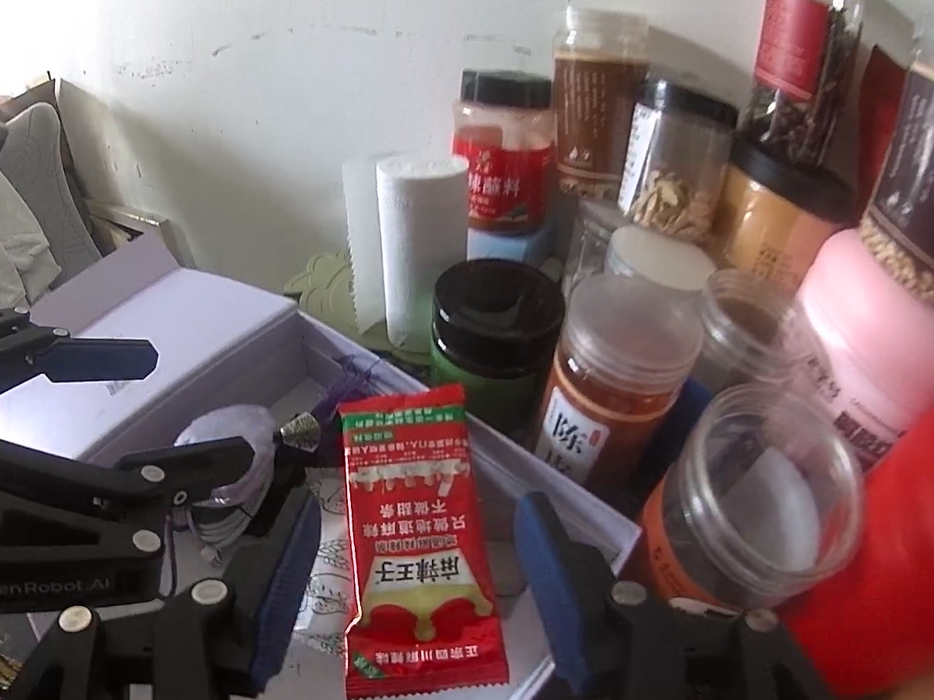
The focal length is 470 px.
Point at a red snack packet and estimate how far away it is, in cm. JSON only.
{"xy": [426, 627], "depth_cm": 15.8}
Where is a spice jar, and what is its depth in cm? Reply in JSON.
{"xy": [503, 116], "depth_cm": 26.0}
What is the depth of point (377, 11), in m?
0.297
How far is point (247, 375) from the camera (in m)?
0.268
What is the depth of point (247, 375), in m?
0.267
